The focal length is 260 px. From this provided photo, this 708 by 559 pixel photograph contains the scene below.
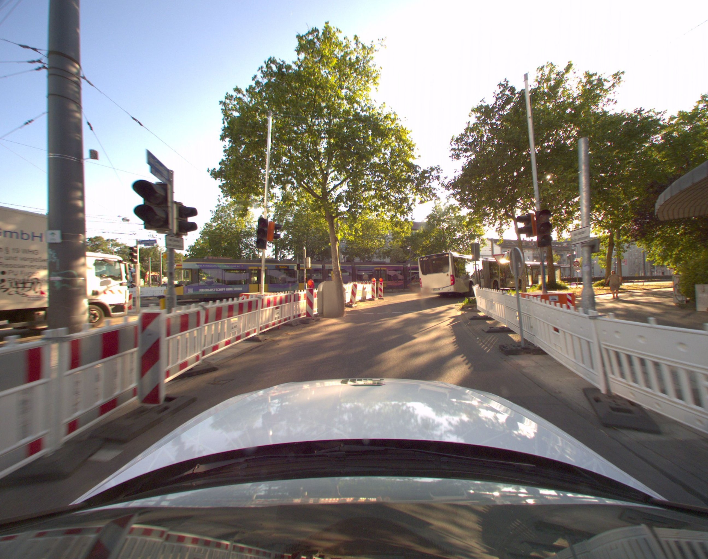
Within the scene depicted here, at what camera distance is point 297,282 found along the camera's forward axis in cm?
2254

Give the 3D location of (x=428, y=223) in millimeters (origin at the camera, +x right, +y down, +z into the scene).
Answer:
(14208, -10859, 53995)

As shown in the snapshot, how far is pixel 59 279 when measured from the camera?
21.0 feet

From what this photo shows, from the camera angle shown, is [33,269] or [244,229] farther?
[244,229]

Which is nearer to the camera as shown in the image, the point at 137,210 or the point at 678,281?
the point at 137,210

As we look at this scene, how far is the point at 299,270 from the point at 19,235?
16.1 metres

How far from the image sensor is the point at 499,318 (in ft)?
26.2

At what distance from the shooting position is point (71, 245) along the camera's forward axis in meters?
6.56

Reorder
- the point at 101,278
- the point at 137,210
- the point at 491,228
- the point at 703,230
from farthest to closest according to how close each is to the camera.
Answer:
1. the point at 491,228
2. the point at 703,230
3. the point at 101,278
4. the point at 137,210

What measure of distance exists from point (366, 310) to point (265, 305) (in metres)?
6.58

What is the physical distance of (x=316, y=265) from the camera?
25.6 metres

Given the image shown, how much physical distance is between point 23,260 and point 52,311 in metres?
1.84

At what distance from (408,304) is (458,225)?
4142 cm

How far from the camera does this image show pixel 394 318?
997 cm

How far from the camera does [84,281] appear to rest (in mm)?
6843

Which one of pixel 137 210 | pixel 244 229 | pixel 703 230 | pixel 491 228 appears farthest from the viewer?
pixel 244 229

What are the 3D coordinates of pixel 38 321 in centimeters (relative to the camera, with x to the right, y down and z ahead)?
(-882, 118, 729)

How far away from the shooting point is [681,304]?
373 inches

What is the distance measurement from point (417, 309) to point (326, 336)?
687 cm

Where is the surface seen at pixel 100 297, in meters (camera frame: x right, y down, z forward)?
(-8.54, 0.66, 8.76)

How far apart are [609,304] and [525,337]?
9.03 m

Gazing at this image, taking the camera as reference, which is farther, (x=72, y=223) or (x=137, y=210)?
(x=72, y=223)

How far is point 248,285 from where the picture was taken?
21823 millimetres
